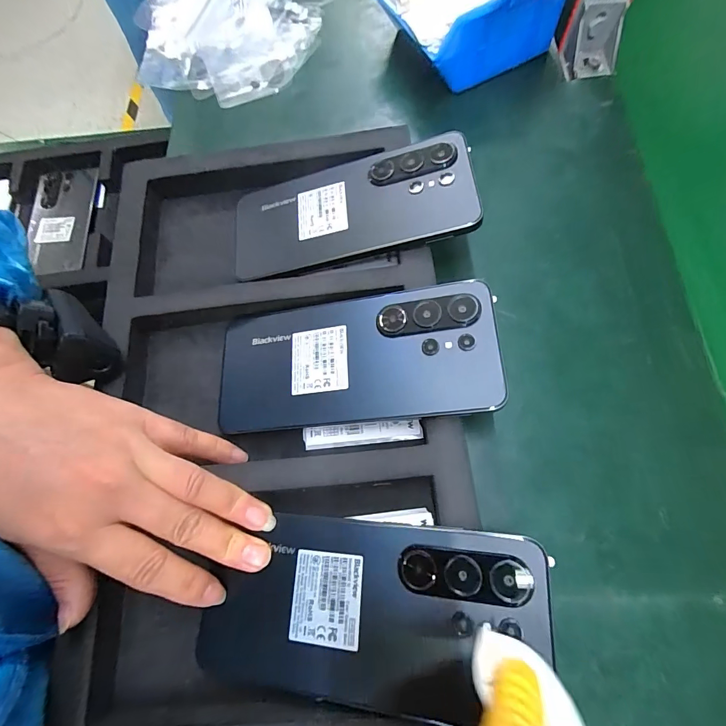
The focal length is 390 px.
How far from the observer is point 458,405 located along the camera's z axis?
204mm

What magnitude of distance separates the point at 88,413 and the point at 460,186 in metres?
0.244

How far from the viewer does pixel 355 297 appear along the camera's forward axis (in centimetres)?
24.4

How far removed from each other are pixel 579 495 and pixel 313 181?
26.7 centimetres

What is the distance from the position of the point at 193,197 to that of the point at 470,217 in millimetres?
218

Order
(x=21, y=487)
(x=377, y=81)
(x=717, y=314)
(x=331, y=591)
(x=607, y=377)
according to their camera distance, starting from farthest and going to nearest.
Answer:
(x=717, y=314) → (x=377, y=81) → (x=607, y=377) → (x=331, y=591) → (x=21, y=487)

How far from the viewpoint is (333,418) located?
22.0cm

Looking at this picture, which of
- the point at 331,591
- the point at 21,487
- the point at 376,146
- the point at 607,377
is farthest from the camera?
the point at 376,146

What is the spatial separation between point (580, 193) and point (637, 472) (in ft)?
0.689

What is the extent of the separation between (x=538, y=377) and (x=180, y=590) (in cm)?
23.3

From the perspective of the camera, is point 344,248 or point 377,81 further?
point 377,81

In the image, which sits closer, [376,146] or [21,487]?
[21,487]

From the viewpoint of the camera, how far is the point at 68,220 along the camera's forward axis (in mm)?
486

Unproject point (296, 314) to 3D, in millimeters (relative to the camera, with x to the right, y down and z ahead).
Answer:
(-43, -31, 249)

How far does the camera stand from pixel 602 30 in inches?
12.91

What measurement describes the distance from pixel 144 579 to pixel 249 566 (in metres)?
0.047

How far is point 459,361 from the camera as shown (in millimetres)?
213

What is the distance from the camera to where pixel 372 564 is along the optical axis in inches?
7.55

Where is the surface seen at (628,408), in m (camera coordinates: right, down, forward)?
(0.160, 0.028, 0.235)

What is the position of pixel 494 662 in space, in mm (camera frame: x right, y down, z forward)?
(54, 122, 159)

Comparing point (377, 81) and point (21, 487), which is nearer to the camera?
point (21, 487)

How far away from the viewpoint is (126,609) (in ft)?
0.684

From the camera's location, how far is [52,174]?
0.500 m
